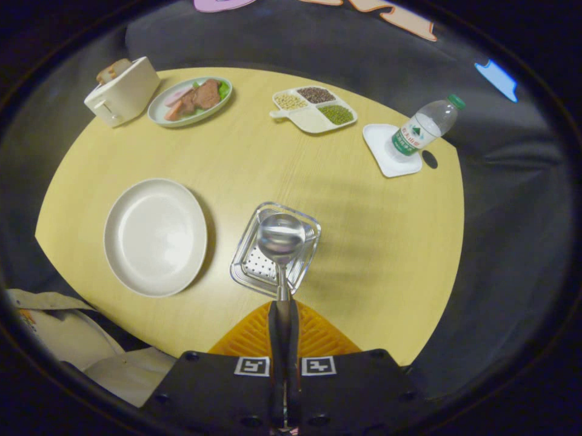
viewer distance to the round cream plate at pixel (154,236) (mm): 280
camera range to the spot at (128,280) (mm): 236
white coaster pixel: (388,160)
